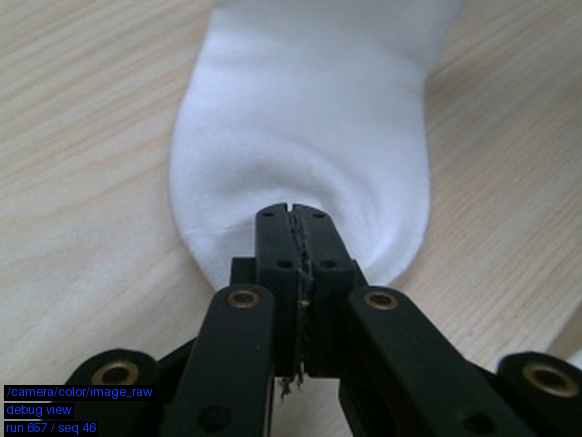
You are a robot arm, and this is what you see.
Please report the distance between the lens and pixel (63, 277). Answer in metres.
roughly 0.105 meters
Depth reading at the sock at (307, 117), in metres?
roughly 0.122 meters
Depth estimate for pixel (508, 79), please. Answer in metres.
roughly 0.160 meters
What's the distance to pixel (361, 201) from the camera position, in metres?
roughly 0.109 meters
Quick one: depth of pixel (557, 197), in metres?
roughly 0.140 meters
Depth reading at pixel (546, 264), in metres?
roughly 0.129 meters
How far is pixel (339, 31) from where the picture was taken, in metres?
roughly 0.153 meters
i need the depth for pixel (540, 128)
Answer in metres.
roughly 0.151 meters
